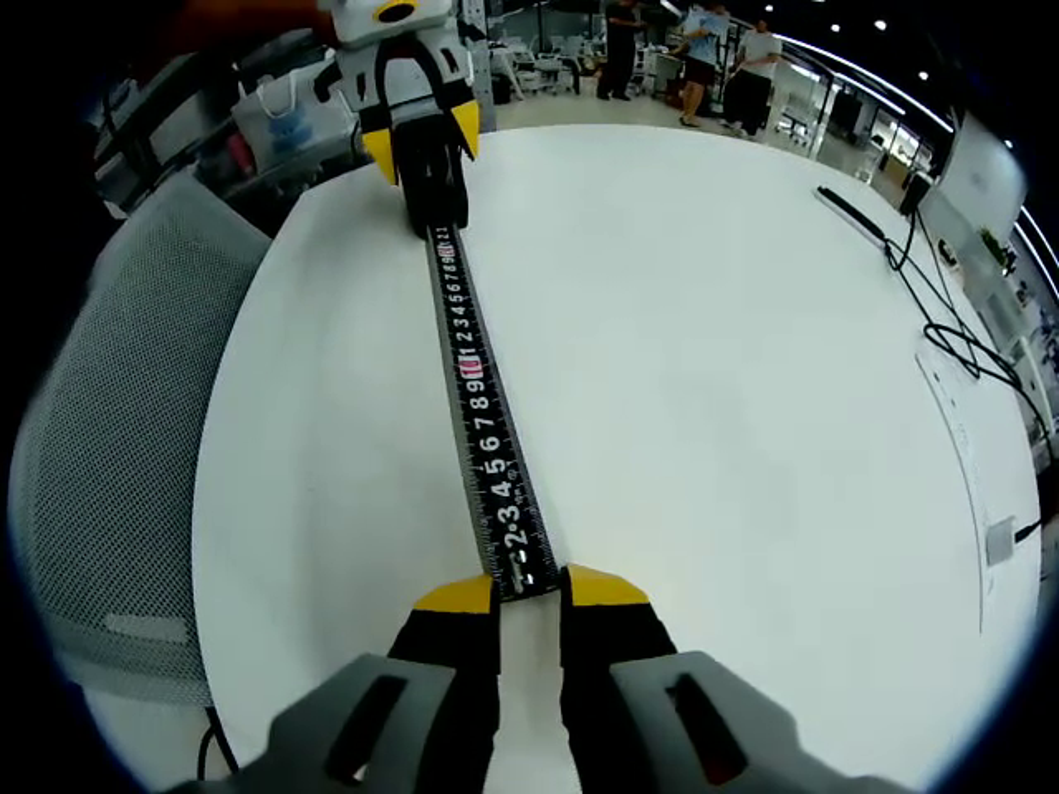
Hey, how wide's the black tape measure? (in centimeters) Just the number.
2.5
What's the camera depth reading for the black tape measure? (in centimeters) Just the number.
12.7
